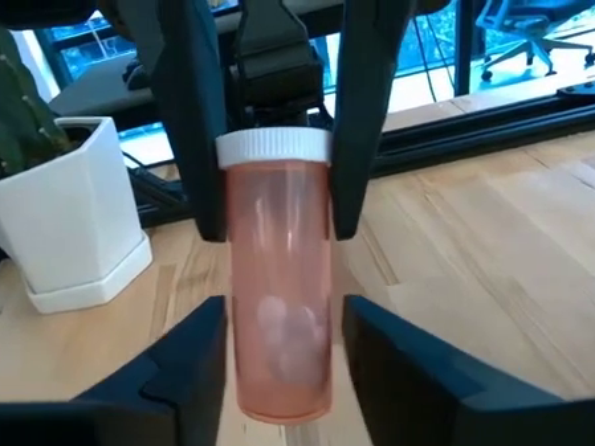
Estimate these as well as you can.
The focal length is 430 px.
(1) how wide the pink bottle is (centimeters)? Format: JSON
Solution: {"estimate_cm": 2}
